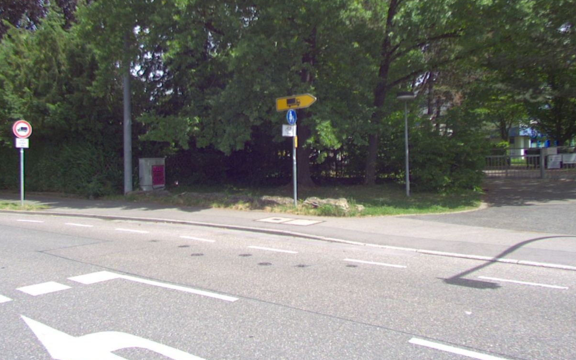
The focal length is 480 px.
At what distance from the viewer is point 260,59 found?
13835mm

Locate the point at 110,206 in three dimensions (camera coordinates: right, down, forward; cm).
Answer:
(-601, 87, 1589)

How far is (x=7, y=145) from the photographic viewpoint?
22.1 m

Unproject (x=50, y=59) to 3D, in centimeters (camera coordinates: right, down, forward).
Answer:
(-963, -476, 1859)

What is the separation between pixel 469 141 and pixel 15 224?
15584 mm

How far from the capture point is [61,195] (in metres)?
19.1

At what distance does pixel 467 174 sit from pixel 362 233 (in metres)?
8.91

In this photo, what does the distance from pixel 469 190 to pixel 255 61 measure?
9.53m

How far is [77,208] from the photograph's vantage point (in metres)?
15.4

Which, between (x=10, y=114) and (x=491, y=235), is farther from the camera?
(x=10, y=114)

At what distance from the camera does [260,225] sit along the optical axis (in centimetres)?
1115

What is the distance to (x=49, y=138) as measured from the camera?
19.8m

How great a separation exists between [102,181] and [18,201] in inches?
150

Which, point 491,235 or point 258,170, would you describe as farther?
point 258,170

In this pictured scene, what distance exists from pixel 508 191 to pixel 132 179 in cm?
1440

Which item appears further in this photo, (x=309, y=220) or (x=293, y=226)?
(x=309, y=220)

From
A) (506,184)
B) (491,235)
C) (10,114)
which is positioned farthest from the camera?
(506,184)

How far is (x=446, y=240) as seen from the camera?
9314mm

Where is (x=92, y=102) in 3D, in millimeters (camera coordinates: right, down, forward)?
(-7324, -2801, 17330)

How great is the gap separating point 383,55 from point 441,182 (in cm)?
559

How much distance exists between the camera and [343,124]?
15.5m

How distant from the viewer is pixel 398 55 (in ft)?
62.5

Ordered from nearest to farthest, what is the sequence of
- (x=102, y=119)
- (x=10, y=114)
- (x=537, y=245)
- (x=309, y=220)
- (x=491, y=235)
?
(x=537, y=245) → (x=491, y=235) → (x=309, y=220) → (x=102, y=119) → (x=10, y=114)
